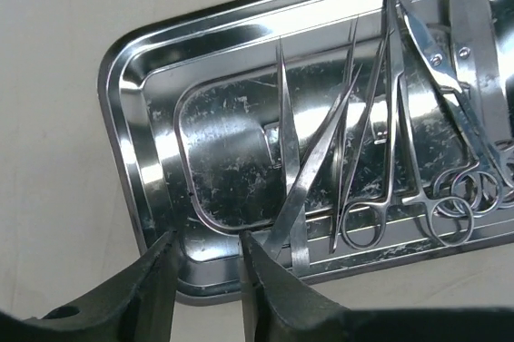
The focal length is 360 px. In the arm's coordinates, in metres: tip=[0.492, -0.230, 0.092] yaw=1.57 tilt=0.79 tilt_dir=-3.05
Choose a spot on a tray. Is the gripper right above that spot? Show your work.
Tray: pixel (188, 88)
Going straight down, the gripper lands at: (224, 211)
Error right in the image ≈ -0.021 m
Error up in the image ≈ 0.073 m
Image right, in the arm's axes = (cos(yaw), sin(yaw)) = (cos(1.57), sin(1.57)) = (0.001, 1.000)
Image up, in the arm's axes = (-sin(yaw), cos(yaw)) = (-1.000, 0.001)
Move = error right × image right + error up × image up = -0.021 × (0.001, 1.000) + 0.073 × (-1.000, 0.001) = (-0.073, -0.021) m
Goal = tip + move = (0.492, -0.230) + (-0.073, -0.021) = (0.419, -0.251) m
Length of the move = √((-0.073)² + (-0.021)²) = 0.076 m
Lined up (within 0.02 m)? 0.076 ≥ 0.02, so no
